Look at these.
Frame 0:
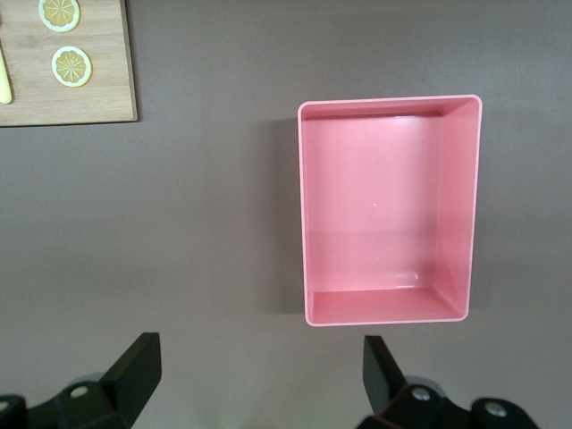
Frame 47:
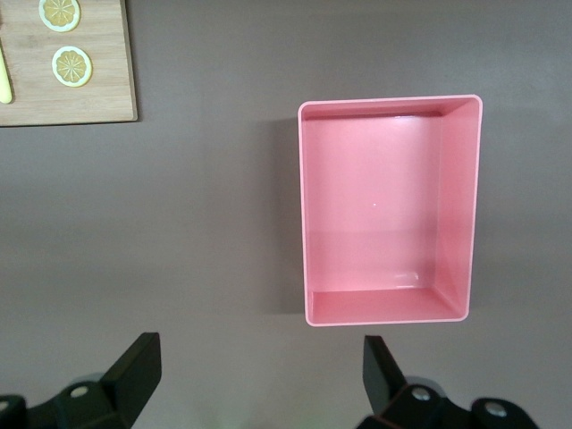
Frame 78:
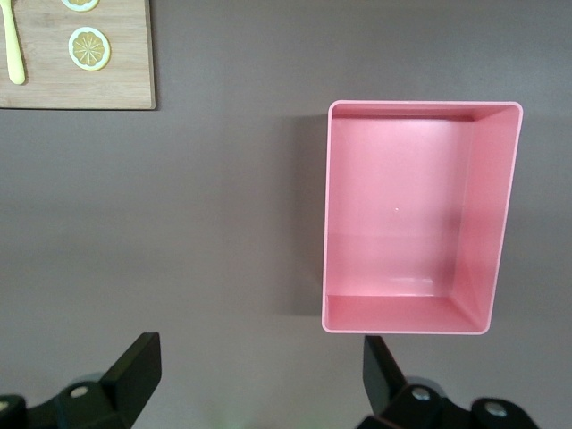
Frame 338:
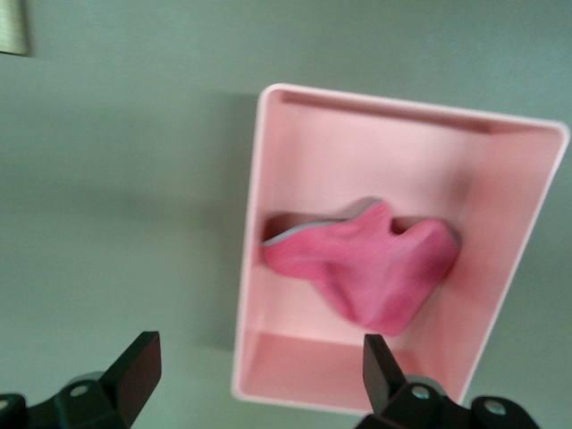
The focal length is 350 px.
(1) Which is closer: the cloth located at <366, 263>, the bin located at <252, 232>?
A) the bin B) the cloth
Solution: A) the bin
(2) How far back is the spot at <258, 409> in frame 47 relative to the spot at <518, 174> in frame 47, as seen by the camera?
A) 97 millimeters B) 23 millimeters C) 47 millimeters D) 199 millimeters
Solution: A) 97 millimeters
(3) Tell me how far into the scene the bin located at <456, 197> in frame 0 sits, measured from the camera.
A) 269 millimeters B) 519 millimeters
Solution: B) 519 millimeters
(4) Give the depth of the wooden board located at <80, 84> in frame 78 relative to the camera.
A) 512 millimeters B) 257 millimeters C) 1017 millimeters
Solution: A) 512 millimeters
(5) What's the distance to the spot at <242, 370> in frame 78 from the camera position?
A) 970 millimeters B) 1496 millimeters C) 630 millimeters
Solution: C) 630 millimeters
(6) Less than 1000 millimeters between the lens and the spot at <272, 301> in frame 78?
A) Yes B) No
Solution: A) Yes
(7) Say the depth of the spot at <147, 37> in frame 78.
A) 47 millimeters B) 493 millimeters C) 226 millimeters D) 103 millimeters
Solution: B) 493 millimeters
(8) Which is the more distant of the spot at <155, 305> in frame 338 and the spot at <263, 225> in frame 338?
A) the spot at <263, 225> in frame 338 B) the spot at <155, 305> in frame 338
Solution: B) the spot at <155, 305> in frame 338
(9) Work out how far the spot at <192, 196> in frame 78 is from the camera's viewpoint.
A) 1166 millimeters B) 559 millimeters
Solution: B) 559 millimeters
